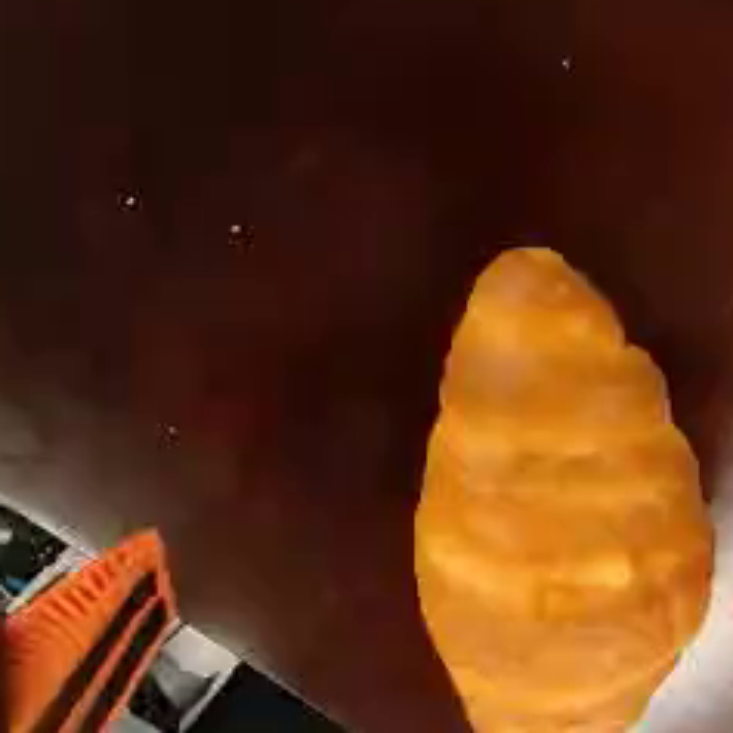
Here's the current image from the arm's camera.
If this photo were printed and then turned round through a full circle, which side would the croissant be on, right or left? Right.
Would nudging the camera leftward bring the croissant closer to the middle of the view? No.
